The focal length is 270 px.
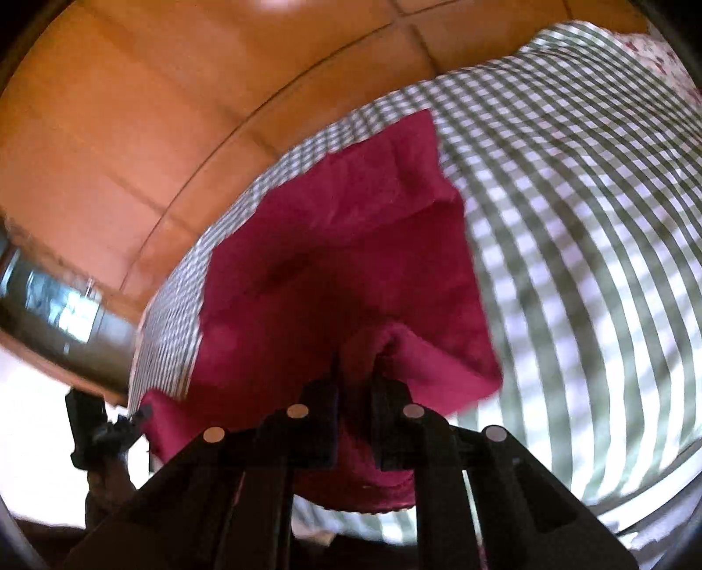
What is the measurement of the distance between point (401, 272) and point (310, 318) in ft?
0.349

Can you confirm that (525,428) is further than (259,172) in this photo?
No

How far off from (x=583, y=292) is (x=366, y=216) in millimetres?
214

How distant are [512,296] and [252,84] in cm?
54.9

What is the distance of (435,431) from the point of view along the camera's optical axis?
7.1cm

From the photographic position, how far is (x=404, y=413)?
0.080 m

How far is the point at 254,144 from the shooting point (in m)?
0.499

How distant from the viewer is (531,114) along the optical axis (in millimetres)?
217

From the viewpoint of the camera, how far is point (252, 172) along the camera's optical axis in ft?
1.830

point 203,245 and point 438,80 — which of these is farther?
point 203,245

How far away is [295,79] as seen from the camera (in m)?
0.385

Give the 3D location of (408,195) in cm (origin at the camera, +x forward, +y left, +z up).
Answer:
(25.2, -5.7, 9.5)

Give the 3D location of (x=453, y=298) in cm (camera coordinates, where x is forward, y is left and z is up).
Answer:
(19.2, -7.6, -0.5)

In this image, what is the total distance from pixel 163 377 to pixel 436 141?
0.669 metres

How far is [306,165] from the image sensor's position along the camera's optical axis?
16.98 inches

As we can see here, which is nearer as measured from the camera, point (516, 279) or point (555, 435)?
point (555, 435)

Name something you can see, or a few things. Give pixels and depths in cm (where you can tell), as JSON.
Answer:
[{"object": "checked cloth", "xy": [571, 219], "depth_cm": 14.3}, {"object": "floral fabric", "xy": [658, 48]}, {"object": "dark cabinet", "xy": [53, 303]}]

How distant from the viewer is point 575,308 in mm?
124
